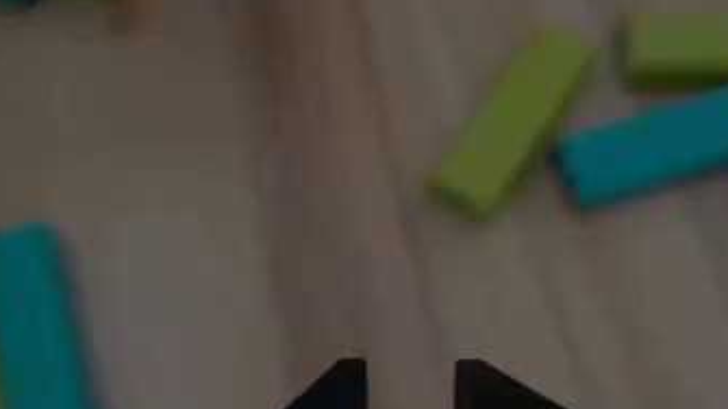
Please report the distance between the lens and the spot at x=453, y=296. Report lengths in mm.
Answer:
230 mm
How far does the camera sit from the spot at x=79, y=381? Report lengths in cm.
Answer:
20.7 cm
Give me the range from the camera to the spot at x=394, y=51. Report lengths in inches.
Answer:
10.6 in
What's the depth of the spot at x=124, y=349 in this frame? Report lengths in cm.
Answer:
22.4 cm
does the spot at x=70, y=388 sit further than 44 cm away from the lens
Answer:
no
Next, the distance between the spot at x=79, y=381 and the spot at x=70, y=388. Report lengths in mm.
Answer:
3 mm
